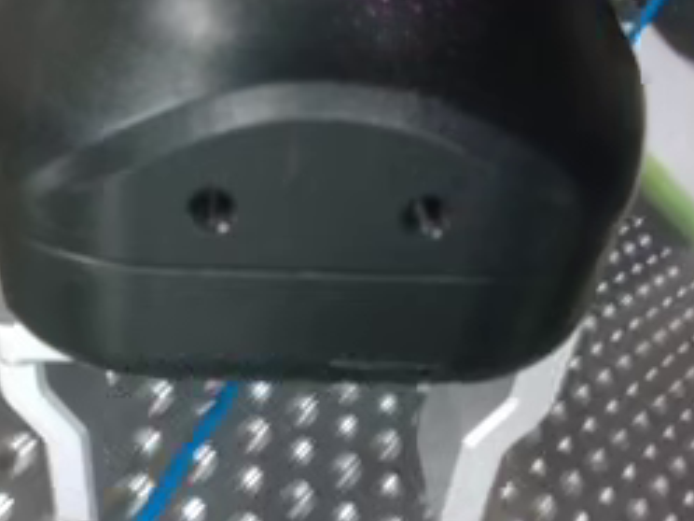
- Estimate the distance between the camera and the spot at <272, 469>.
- 201 mm
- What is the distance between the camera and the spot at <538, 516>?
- 236 mm
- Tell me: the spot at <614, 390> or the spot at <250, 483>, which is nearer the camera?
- the spot at <250, 483>
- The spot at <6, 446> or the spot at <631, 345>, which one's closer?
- the spot at <6, 446>
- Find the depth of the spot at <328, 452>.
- 212 mm
